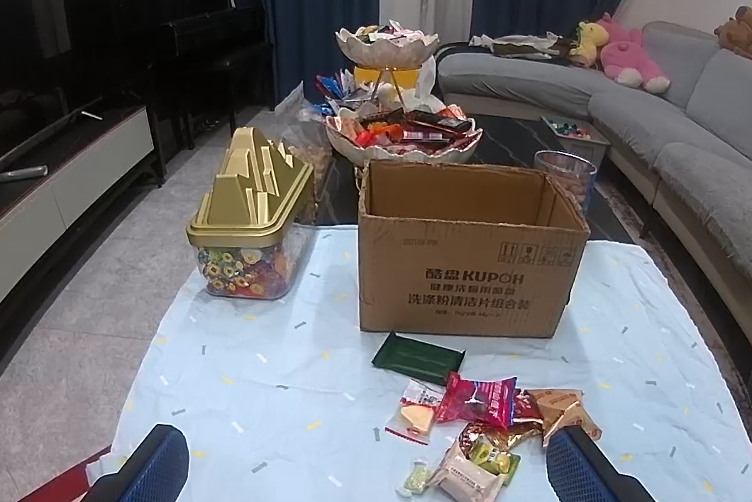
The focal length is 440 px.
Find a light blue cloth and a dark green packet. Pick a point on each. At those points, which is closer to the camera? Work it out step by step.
Light blue cloth: pixel (301, 461), depth ≈ 37.7 cm
Dark green packet: pixel (416, 355), depth ≈ 46.6 cm
Comparison: 37.7 < 46.6
Closer: light blue cloth
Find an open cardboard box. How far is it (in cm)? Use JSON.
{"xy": [472, 247], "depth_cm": 41.3}
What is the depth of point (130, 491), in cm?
7.6
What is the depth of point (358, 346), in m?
0.486
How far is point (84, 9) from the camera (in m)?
1.225
